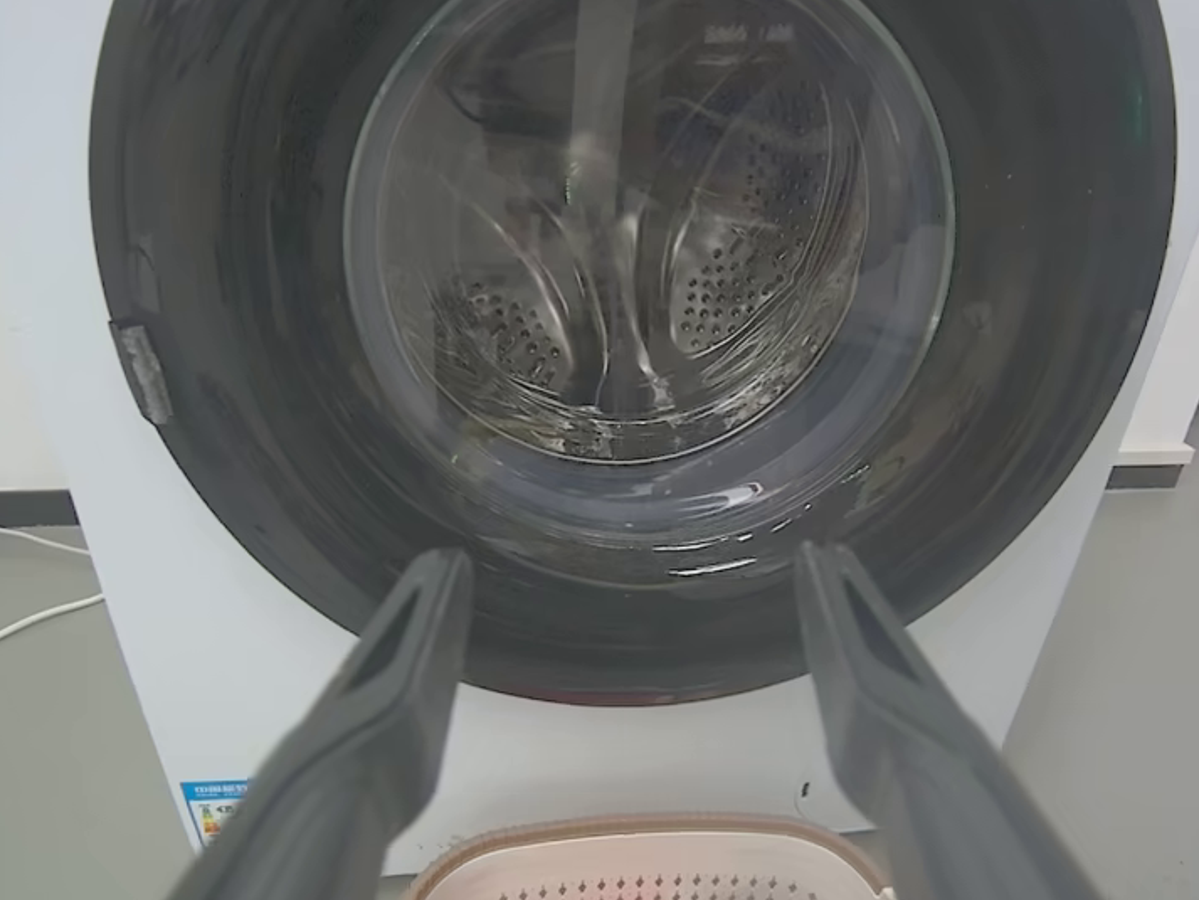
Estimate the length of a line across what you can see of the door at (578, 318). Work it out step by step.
Real span ≈ 48.4 cm
Opposite edges: (110, 318), (1146, 318)
Span in the image = 1146 − 110 = 1036 px
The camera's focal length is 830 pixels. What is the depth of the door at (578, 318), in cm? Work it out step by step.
Depth = focal length × real span / span in the image = 830 × 48.4 / 1036 = 38.8 cm
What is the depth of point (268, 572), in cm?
46.3
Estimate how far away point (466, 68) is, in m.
0.372
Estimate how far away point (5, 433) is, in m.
0.985
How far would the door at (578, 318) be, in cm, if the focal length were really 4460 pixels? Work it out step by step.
Depth = focal length × real span / span in the image = 4460 × 48.4 / 1036 = 208.4 cm
